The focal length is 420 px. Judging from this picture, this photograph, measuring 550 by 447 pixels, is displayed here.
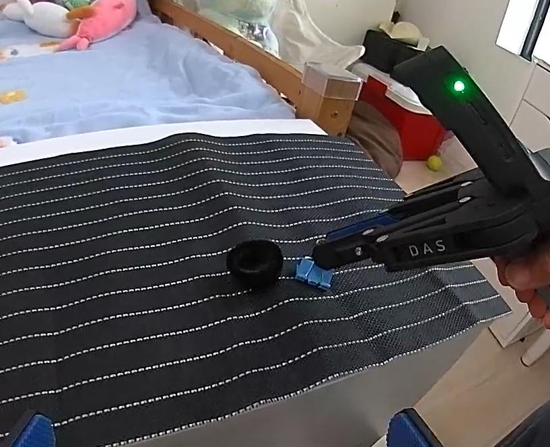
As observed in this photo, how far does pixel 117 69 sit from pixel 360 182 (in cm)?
64.3

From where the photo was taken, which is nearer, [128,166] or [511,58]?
[128,166]

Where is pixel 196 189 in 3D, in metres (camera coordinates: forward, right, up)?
(0.357, -0.067, 0.030)

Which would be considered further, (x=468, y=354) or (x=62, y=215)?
(x=468, y=354)

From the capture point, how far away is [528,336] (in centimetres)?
104.3

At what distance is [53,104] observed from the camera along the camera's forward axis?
623 mm

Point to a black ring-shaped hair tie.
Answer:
(254, 265)

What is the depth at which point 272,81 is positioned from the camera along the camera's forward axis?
689 millimetres

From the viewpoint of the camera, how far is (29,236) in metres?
0.275

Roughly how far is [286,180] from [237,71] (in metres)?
0.382

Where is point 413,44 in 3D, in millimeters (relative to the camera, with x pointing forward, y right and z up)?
(1604, 601, 785)

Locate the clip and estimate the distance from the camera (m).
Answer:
(312, 272), 0.292 m

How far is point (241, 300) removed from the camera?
267 mm

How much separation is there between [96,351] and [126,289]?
51 millimetres

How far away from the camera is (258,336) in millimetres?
246

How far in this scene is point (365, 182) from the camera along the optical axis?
0.438m

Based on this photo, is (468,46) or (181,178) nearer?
(181,178)

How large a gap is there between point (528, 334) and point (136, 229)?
3.819 ft

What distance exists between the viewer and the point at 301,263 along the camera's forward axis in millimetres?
293
